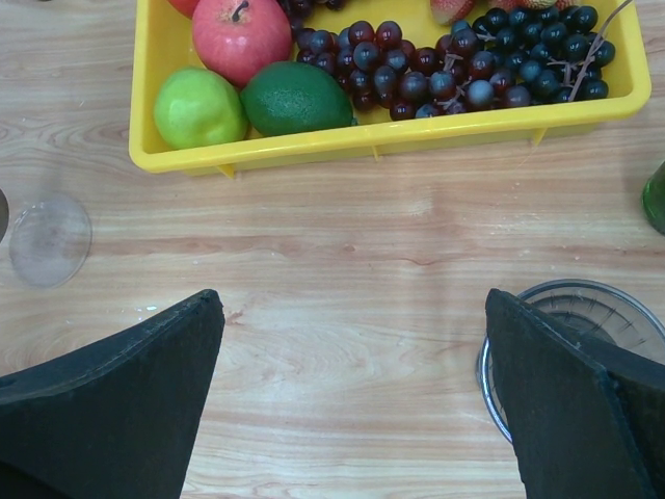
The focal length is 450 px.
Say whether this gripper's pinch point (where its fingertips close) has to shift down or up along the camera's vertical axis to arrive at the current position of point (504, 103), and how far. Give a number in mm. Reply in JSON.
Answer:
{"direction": "up", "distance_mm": 123}

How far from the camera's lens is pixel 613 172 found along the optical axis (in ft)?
1.084

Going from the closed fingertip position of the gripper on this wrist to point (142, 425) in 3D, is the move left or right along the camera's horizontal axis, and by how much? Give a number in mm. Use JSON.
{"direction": "left", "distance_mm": 42}

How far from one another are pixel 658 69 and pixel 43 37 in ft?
1.890

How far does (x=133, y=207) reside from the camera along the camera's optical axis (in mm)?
409

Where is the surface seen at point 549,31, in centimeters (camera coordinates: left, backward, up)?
(-15.7, -31.1, 15.7)

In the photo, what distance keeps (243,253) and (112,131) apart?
0.182m

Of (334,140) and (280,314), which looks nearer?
(334,140)

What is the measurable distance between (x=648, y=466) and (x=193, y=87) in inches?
13.53

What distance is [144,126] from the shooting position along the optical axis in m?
0.350

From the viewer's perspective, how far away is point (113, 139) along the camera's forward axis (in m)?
0.427

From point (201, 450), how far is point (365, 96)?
308mm

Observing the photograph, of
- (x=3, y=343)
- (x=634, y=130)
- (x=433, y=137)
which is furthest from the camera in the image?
(x=3, y=343)

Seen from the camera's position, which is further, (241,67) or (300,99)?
(241,67)

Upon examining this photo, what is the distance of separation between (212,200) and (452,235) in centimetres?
20.7

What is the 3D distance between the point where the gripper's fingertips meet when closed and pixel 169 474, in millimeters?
68

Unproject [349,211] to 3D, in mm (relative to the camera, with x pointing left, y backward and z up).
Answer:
(-15, -367, 31)

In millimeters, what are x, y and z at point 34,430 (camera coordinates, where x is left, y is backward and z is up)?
(43, -66, -26)

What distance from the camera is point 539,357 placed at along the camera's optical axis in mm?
102

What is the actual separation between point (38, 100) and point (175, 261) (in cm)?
23.2

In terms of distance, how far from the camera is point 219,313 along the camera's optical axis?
15.2 centimetres

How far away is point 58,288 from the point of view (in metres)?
0.409

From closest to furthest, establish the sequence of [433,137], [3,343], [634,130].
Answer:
[433,137] → [634,130] → [3,343]

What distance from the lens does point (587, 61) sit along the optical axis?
0.951ft

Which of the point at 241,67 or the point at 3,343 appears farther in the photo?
the point at 3,343

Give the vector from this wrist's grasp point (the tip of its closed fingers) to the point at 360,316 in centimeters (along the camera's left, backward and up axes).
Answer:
(-2.1, -20.0, -3.5)

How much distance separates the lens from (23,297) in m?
0.414
